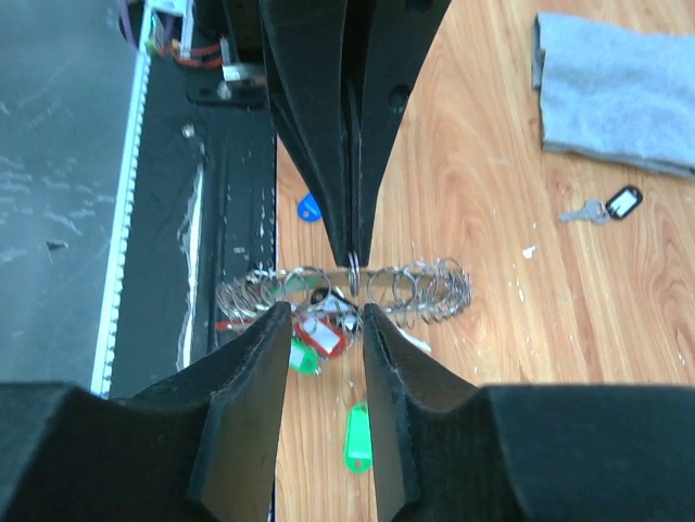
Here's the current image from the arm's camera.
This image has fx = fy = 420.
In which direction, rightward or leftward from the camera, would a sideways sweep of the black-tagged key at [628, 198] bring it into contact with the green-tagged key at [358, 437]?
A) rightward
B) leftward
B) leftward
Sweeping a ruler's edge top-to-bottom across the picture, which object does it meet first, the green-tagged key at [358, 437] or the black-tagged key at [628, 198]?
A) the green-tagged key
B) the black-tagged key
B) the black-tagged key
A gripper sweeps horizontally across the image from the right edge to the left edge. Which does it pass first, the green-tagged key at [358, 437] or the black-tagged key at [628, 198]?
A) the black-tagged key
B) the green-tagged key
A) the black-tagged key
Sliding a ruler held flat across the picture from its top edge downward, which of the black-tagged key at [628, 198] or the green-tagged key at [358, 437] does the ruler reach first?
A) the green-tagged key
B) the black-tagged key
B) the black-tagged key
